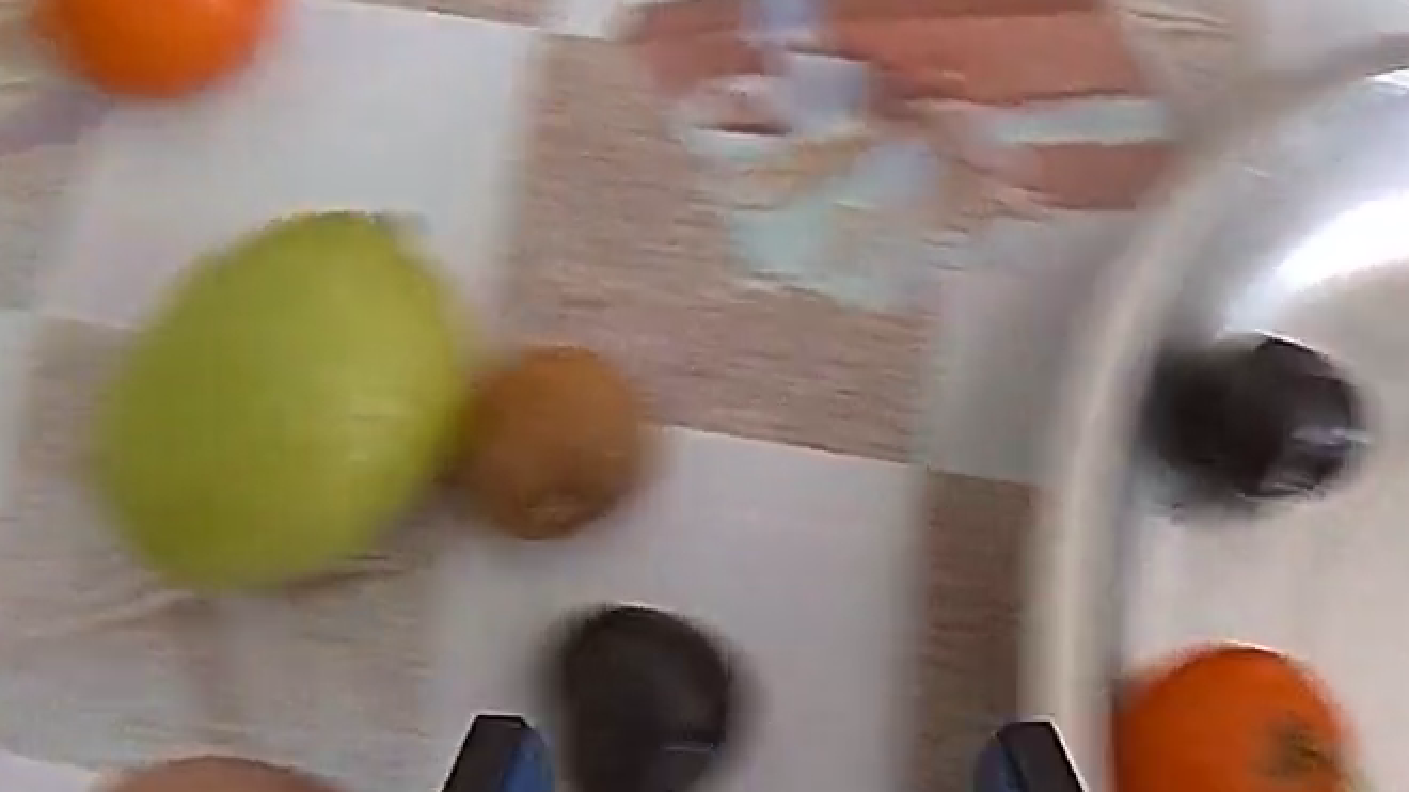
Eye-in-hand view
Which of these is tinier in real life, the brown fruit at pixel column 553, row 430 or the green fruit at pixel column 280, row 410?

brown fruit

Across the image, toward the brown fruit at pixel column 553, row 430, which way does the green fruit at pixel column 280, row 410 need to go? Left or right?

right

